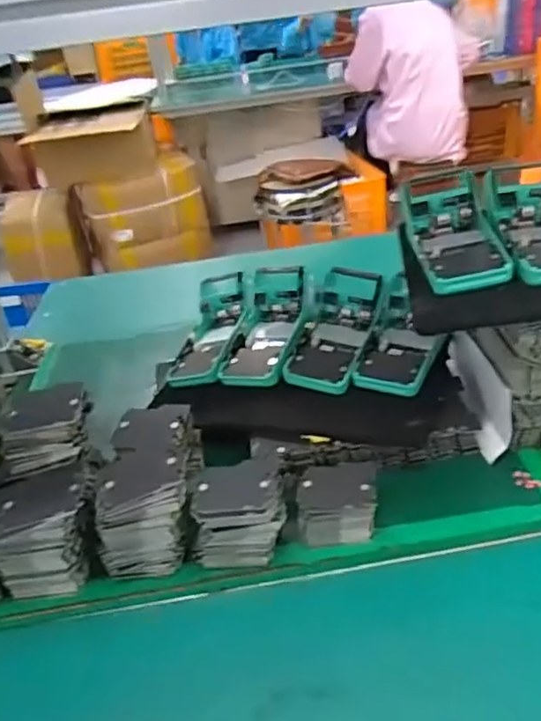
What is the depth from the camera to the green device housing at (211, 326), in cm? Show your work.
Edge pixels: (232, 272), (189, 386)
Actual span parallel to the image plane ≈ 15.8 cm
Apparent span = sqrt((232 - 189)^2 + (386 - 272)^2) = 122 px
Focal length ≈ 610 px
Distance = focal length * actual span / apparent span = 610 * 15.8 / 122 = 79.0 cm
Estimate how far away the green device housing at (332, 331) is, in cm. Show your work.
Edge pixels: (360, 271), (309, 389)
Actual span parallel to the image plane ≈ 15.3 cm
Apparent span = sqrt((360 - 309)^2 + (389 - 271)^2) = 129 px
Distance = focal length * actual span / apparent span = 610 * 15.3 / 129 = 72.3 cm
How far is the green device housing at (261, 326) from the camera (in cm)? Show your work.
Edge pixels: (286, 267), (246, 387)
Actual span parallel to the image plane ≈ 15.5 cm
Apparent span = sqrt((286 - 246)^2 + (387 - 267)^2) = 126 px
Distance = focal length * actual span / apparent span = 610 * 15.5 / 126 = 75.0 cm
